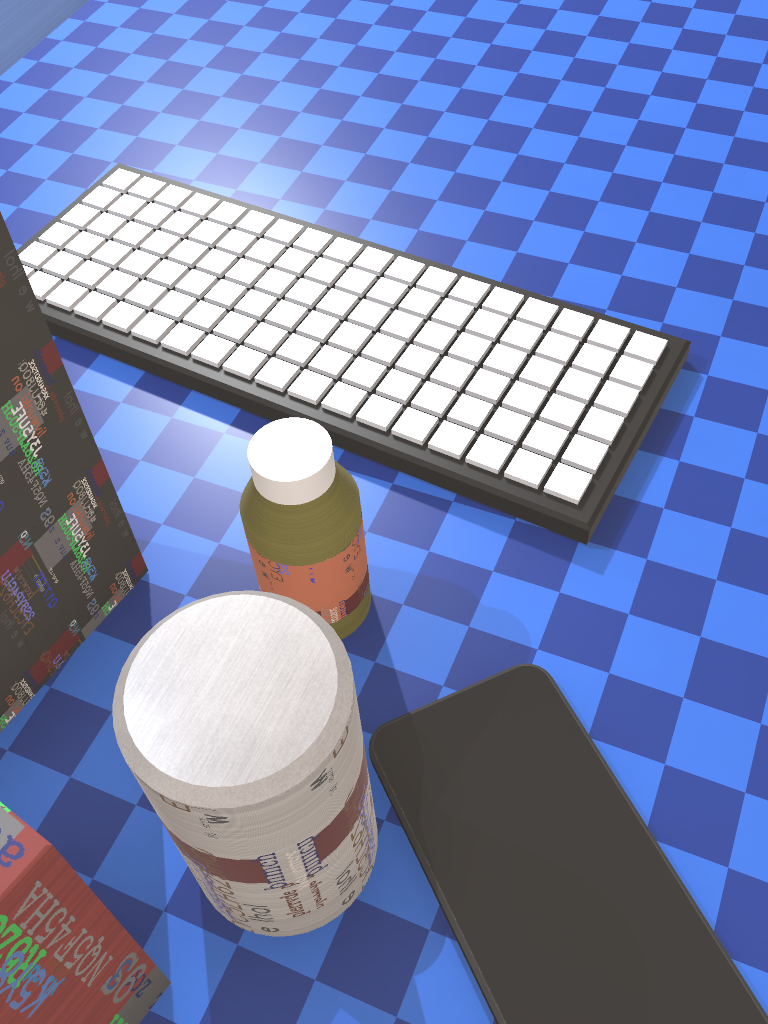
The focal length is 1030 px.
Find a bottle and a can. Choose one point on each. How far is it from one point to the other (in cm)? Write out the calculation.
Bottle: pixel (306, 523), depth ≈ 36.7 cm
Can: pixel (253, 757), depth ≈ 26.4 cm
Offset across the image ≈ 5.9 cm
Depth offset = 36.7 - 26.4 = 10.3 cm
Total distance = sqrt(offset across the image^2 + depth offset^2) = sqrt(5.9^2 + 10.3^2) = 11.9 cm
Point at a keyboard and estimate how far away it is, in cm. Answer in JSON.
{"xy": [358, 343], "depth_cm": 50.9}
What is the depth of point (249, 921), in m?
0.34
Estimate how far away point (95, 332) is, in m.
0.53
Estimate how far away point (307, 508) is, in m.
0.36
